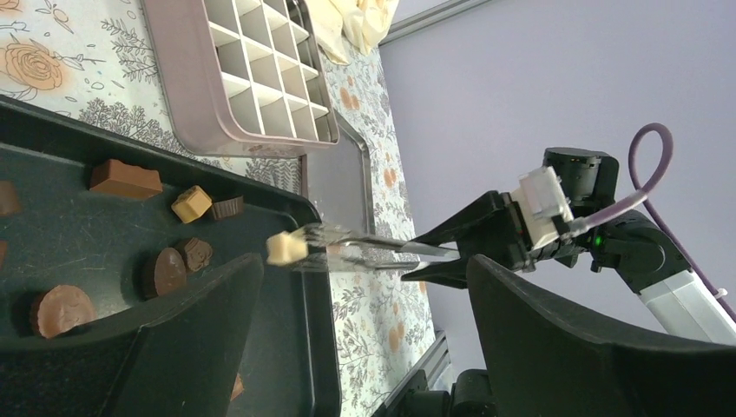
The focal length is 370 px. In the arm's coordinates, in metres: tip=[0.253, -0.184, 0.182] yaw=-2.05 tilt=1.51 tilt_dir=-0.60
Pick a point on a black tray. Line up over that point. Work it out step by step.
Black tray: pixel (82, 236)
Spot straight below the gripper: (98, 316)
Error right in the image ≈ -0.025 m
Error up in the image ≈ 0.040 m
Image right, in the arm's axes = (cos(yaw), sin(yaw)) = (cos(-2.05), sin(-2.05)) = (-0.461, -0.887)
Image up, in the arm's axes = (-sin(yaw), cos(yaw)) = (0.887, -0.461)
Move = error right × image right + error up × image up = -0.025 × (-0.461, -0.887) + 0.040 × (0.887, -0.461) = (0.047, 0.004) m
Goal = tip + move = (0.253, -0.184) + (0.047, 0.004) = (0.300, -0.180) m
Length of the move = √(0.047² + 0.004²) = 0.047 m
Lined up before the move (within 0.02 m)? 0.047 ≥ 0.02, so no
